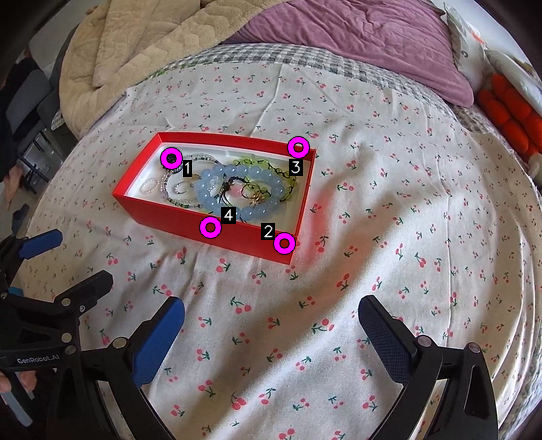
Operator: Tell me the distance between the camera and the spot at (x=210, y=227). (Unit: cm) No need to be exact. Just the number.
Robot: 16
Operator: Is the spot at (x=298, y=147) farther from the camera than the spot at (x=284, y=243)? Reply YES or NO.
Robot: YES
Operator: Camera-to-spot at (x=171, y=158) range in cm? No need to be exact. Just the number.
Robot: 18
